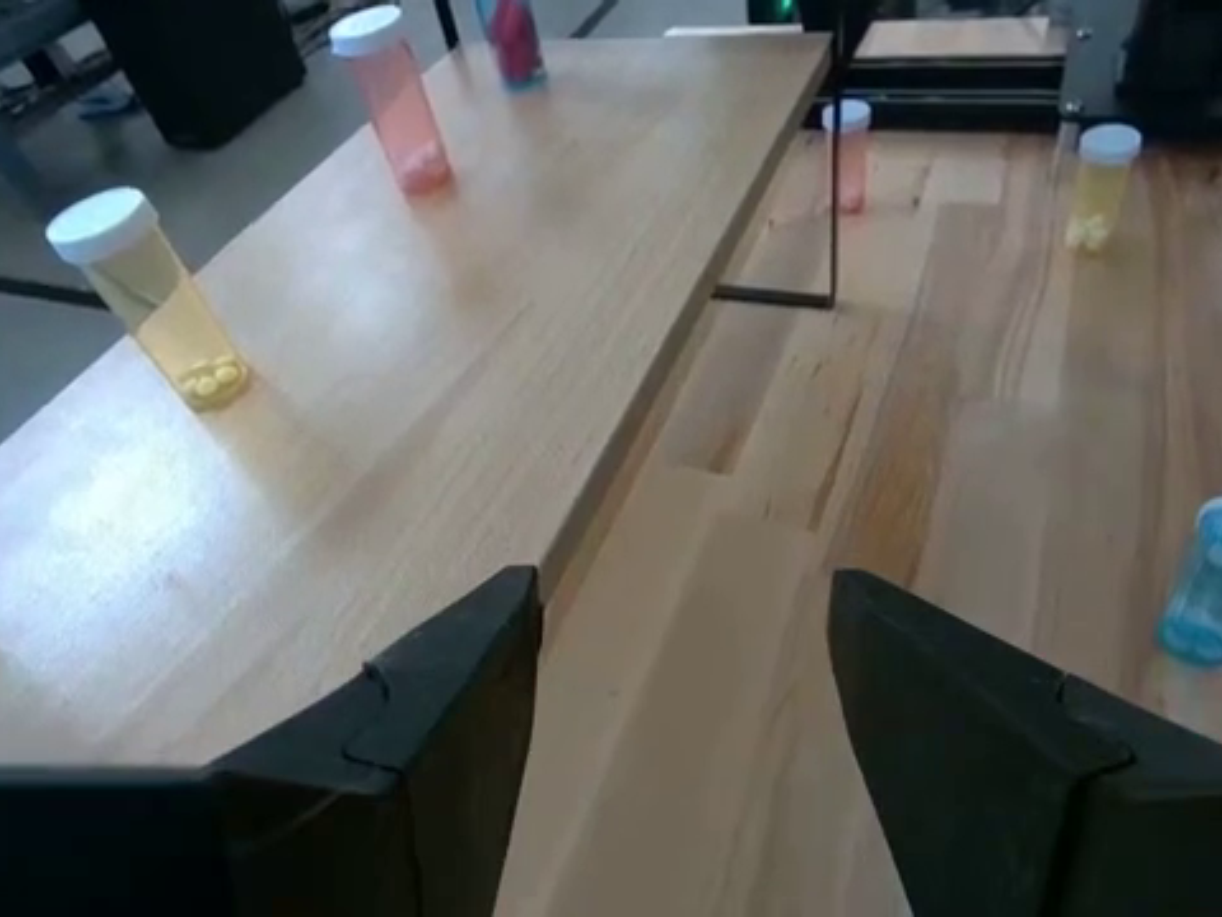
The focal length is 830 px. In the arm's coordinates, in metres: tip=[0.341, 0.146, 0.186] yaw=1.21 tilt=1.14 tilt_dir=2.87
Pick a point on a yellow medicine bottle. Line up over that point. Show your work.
Yellow medicine bottle: at (105, 238)
Spot straight below the gripper: below the image
Gap right in the image ≈ -0.146 m
Gap up in the image ≈ 0.128 m
Image right, in the arm's axes = (cos(yaw), sin(yaw)) = (cos(1.21), sin(1.21)) = (0.353, 0.936)
Image up, in the arm's axes = (-sin(yaw), cos(yaw)) = (-0.936, 0.353)
Move = gap right * image right + gap up * image up = -0.146 * (0.353, 0.936) + 0.128 * (-0.936, 0.353) = (-0.171, -0.091) m
Target = tip + move = (0.341, 0.146) + (-0.171, -0.091) = (0.170, 0.055) m
Distance to move = sqrt((-0.171)^2 + (-0.091)^2) = 0.194 m
Already lined up (within 0.02 m)? 0.194 >= 0.02, so no
